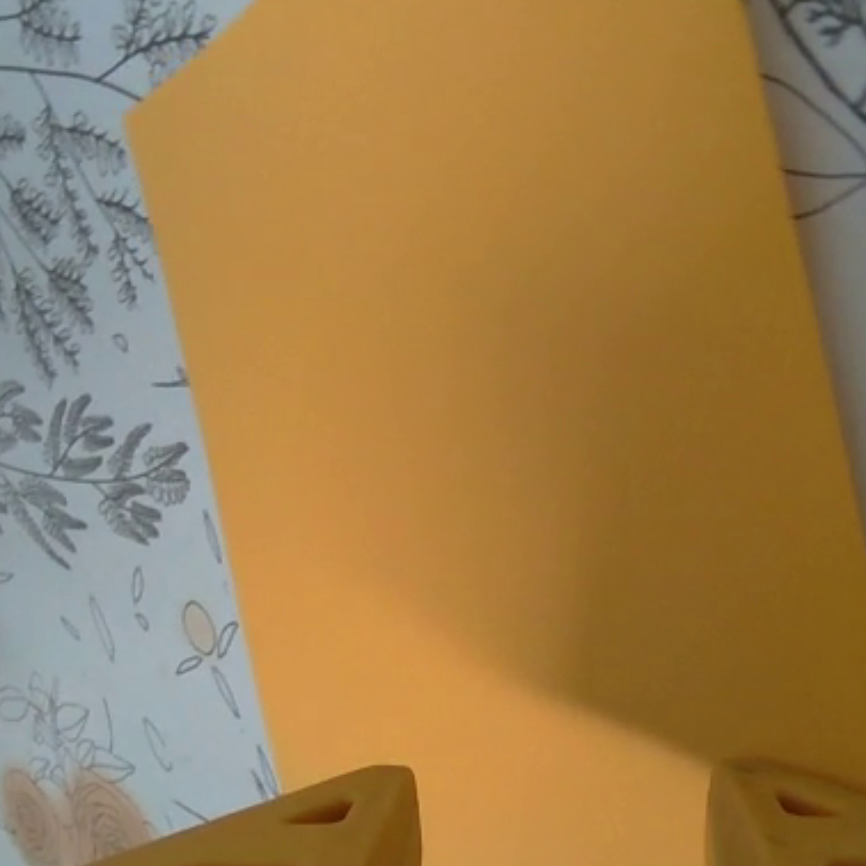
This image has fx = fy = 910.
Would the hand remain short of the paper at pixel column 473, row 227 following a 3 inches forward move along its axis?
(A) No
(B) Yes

(A) No

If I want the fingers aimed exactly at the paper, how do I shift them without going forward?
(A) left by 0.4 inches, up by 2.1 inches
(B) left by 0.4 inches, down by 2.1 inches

(A) left by 0.4 inches, up by 2.1 inches

